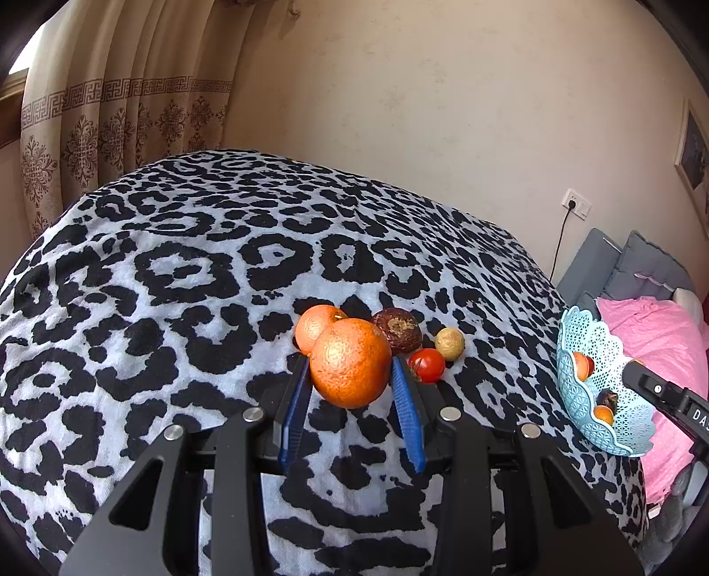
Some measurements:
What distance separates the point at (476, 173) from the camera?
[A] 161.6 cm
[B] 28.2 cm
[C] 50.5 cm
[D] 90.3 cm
[D]
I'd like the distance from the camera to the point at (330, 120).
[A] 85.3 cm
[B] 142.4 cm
[A]
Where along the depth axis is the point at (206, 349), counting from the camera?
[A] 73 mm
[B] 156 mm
[B]
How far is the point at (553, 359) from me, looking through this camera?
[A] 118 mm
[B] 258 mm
[B]
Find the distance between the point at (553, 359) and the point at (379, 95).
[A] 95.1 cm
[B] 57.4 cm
[A]
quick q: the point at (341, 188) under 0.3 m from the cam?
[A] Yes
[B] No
[B]
